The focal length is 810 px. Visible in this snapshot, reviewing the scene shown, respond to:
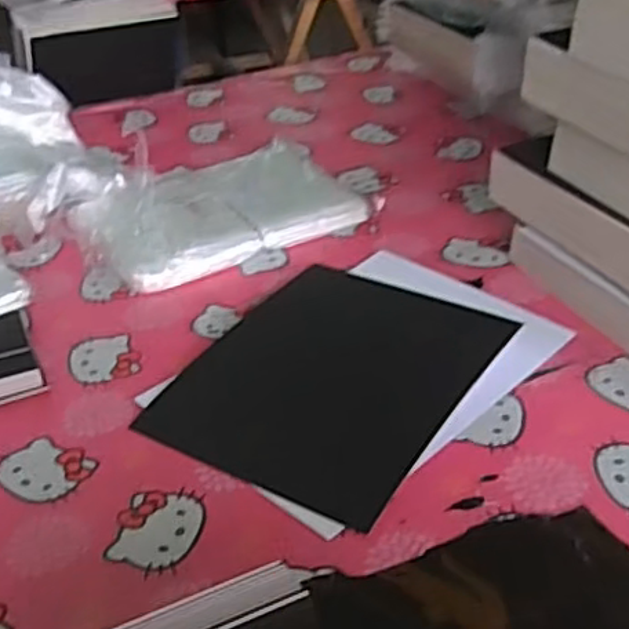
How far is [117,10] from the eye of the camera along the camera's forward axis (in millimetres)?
1390

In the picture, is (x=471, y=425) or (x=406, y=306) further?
(x=406, y=306)

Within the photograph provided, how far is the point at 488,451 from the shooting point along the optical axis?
0.727m

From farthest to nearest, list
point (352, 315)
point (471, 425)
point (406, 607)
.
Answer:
point (352, 315)
point (471, 425)
point (406, 607)

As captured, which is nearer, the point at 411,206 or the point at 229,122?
the point at 411,206

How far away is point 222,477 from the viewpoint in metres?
0.688

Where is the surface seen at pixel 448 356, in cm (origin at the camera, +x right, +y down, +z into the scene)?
(13.3, 4.4, 82.5)

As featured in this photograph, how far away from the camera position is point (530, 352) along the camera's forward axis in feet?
2.743

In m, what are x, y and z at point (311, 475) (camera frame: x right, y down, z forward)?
(-0.003, 0.139, 0.690)

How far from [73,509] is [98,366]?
205 millimetres

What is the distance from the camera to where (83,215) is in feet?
3.407

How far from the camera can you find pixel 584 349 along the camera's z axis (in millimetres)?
856

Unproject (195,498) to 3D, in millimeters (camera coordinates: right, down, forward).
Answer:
(-101, 157, 670)

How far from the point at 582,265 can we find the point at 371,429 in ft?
1.049

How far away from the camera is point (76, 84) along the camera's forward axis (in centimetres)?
165.7

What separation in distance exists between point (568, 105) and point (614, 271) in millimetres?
176

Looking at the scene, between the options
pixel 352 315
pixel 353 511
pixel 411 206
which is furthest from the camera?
pixel 411 206

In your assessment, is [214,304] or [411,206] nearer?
[214,304]

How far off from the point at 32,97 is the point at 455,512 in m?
0.959

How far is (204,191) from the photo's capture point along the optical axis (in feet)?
3.590

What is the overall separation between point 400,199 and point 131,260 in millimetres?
388

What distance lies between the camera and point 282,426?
74.2cm

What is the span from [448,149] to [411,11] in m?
0.322
